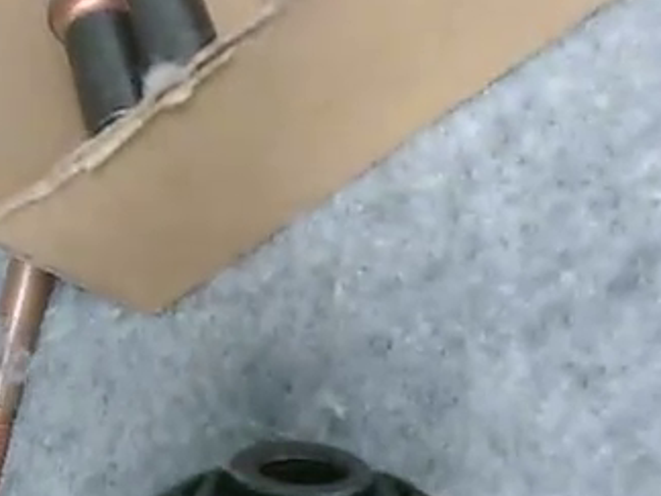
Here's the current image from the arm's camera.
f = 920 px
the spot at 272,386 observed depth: 6.9 inches
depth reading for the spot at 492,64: 6.8 inches
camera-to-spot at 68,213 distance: 6.4 inches
